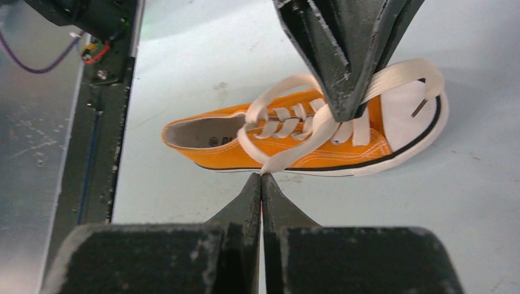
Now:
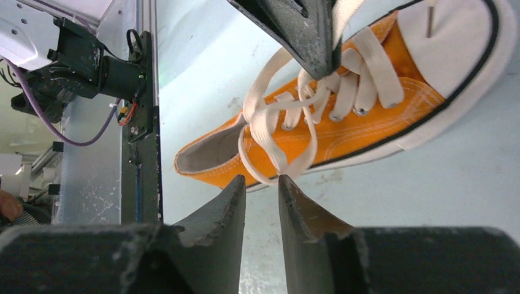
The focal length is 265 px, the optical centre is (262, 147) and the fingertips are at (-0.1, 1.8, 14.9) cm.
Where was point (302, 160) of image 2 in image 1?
[281, 164]
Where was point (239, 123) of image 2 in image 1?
[235, 117]
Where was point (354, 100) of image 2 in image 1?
[334, 133]
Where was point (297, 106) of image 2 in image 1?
[293, 124]
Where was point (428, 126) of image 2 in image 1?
[376, 166]
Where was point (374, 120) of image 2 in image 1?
[342, 151]
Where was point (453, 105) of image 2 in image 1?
[396, 157]
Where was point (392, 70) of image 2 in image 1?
[368, 122]
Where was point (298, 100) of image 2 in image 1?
[294, 119]
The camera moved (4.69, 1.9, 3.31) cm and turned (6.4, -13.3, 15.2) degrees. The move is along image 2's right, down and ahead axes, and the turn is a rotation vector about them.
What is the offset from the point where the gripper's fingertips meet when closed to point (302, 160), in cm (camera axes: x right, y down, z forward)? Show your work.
Same point in image 1: (281, 164)
Lens distortion: small
Without the rotation = (281, 164) rotated by (-6.4, 13.3, -15.2) degrees = (353, 181)
Disparity in x = 353 - 302 = 51 px
Pixels from centre = 353 - 262 = 91 px
Depth = (focal length * move right - pixels from centre * move ahead) / disparity = (265 * 4.69 - 91 * 3.31) / 51 = (1242.85 - 301.21) / 51 = 941.64 / 51 = 18.5 cm
Right of the camera = (x - centre x) * depth / focal length = (302 - 262) * 18.5 / 265 = 2.8 cm
Down from the camera = (y - centre y) * depth / focal length = (160 - 147) * 18.5 / 265 = 0.9 cm
From the fingertips = (right, down, depth) - fingertips = (2.8, 0.9, 18.5) - (-0.1, 1.8, 14.9) = (2.9, -0.9, 3.6) cm
Would the fingertips close on that exact spot? no
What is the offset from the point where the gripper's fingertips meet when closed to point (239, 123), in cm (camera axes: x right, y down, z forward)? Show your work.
Same point in image 1: (235, 117)
Lens distortion: small
Without the rotation = (235, 117) rotated by (-6.4, 13.3, -15.2) degrees = (293, 146)
Disparity in x = 293 - 239 = 54 px
Pixels from centre = 293 - 262 = 31 px
Depth = (focal length * move right - pixels from centre * move ahead) / disparity = (265 * 4.69 - 31 * 3.31) / 54 = (1242.85 - 102.61) / 54 = 1140.24 / 54 = 21.1 cm
Right of the camera = (x - centre x) * depth / focal length = (239 - 262) * 21.1 / 265 = -1.8 cm
Down from the camera = (y - centre y) * depth / focal length = (123 - 147) * 21.1 / 265 = -1.9 cm
From the fingertips = (right, down, depth) - fingertips = (-1.8, -1.9, 21.1) - (-0.1, 1.8, 14.9) = (-1.7, -3.7, 6.2) cm
Would the fingertips close on that exact spot? no
